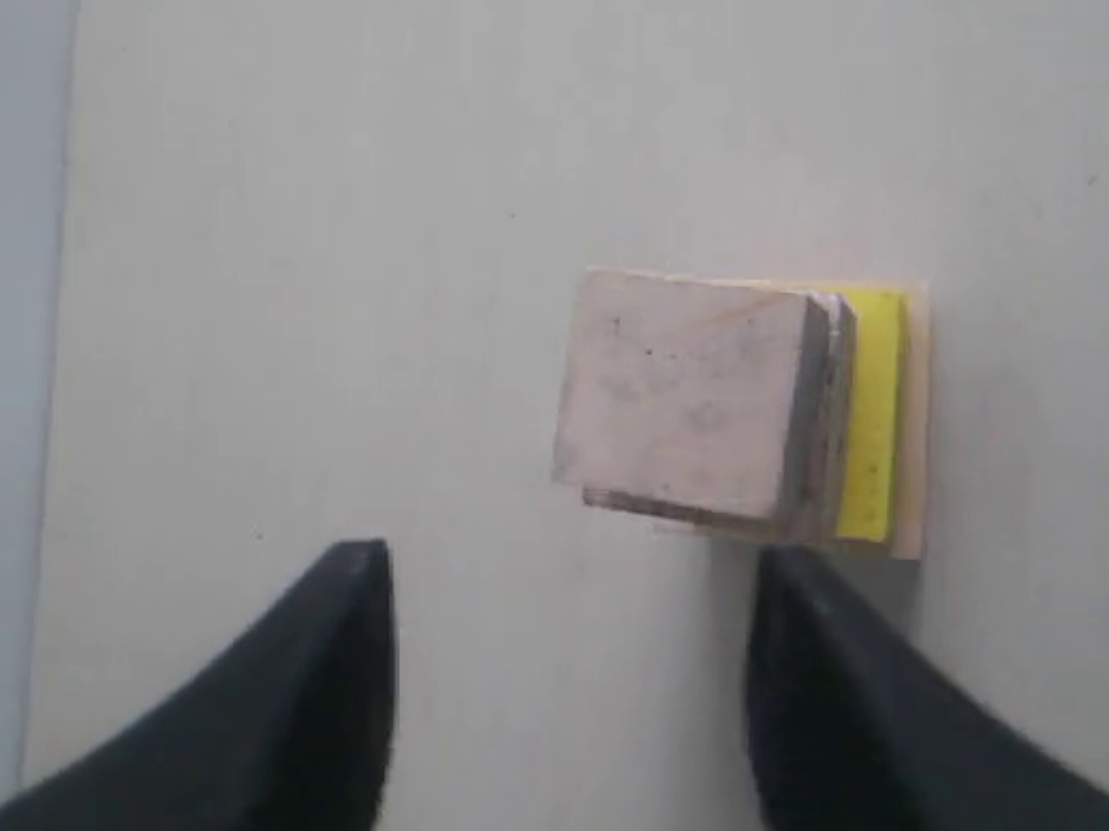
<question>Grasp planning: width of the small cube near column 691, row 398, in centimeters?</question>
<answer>4.5 centimeters</answer>
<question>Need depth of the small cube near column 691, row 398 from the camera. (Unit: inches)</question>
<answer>6.9 inches</answer>
